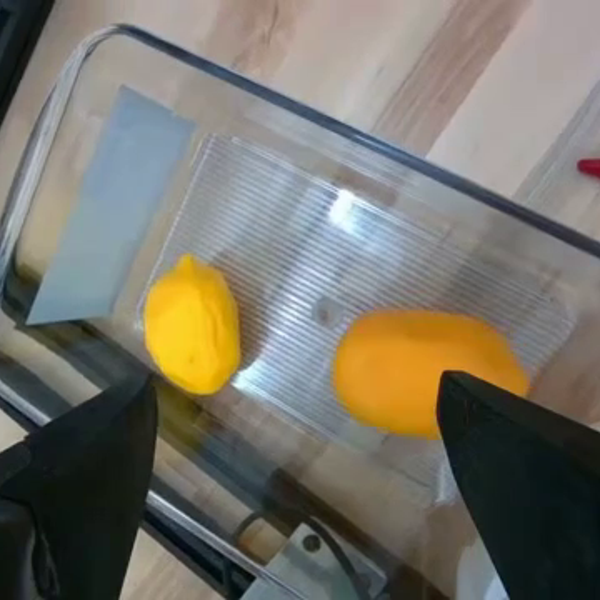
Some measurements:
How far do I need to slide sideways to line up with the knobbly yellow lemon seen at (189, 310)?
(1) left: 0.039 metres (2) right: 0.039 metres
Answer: 1
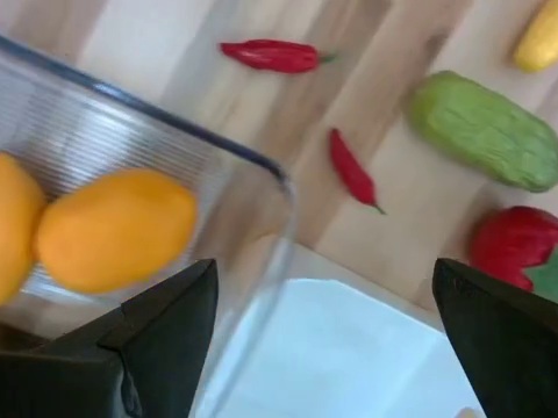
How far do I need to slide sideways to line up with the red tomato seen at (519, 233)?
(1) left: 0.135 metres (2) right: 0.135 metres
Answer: 2
